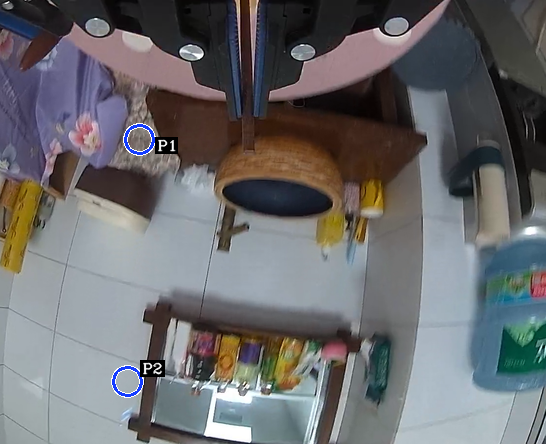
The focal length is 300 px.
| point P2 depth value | 929 mm. |
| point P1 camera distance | 856 mm. |
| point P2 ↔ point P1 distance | 886 mm. |
